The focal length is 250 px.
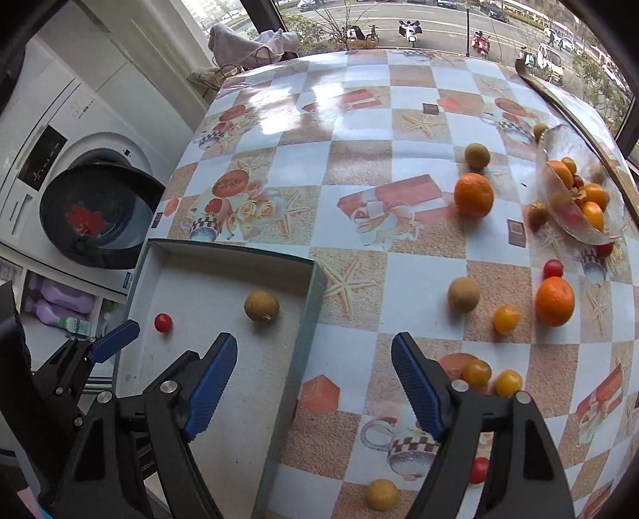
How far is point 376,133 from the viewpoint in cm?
22.9

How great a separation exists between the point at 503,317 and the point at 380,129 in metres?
0.221

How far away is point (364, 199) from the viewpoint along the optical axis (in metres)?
0.209

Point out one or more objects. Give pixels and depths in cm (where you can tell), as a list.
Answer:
- washing machine [96, 216]
- glass bowl [559, 216]
- brown fruit [261, 306]: 18.0 cm
- tomato [163, 322]: 21.3 cm

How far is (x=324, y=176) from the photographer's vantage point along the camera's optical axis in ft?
0.752

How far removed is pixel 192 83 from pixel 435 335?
97.7 cm

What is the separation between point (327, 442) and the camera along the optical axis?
156mm

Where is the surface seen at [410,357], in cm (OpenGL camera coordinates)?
(3.9, -3.4, -9.0)

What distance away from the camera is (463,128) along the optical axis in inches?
7.92

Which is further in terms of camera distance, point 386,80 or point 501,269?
point 386,80

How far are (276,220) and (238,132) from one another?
18.4cm

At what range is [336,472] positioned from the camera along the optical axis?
0.146m

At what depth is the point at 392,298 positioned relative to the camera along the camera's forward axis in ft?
0.582

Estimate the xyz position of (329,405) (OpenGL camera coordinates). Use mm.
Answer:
(12, -100, -165)

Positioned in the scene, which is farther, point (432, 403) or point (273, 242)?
point (273, 242)

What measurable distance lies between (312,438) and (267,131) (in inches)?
13.43

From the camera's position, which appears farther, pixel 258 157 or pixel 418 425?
pixel 258 157

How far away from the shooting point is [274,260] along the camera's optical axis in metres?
0.187
